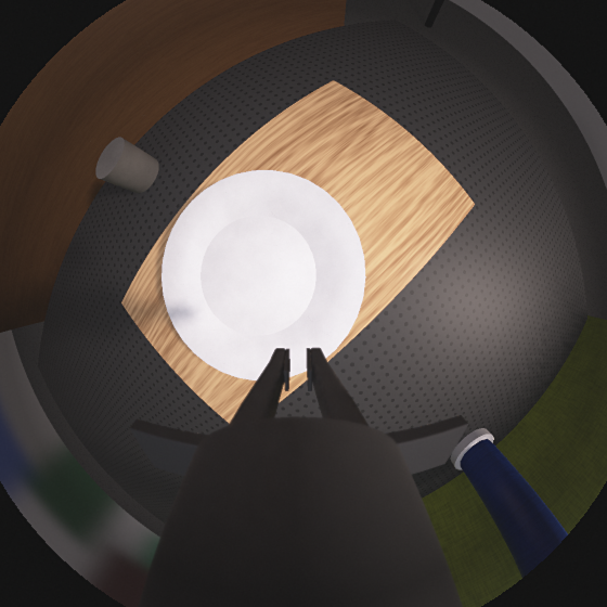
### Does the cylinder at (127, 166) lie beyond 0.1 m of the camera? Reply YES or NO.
YES

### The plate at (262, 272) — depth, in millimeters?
Approximately 234 mm

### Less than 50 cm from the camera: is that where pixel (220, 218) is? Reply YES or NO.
YES

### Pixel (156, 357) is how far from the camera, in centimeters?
Approximately 26.4 cm

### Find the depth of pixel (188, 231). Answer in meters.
Approximately 0.222 m

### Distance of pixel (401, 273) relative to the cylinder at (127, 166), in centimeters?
Approximately 36.2 cm

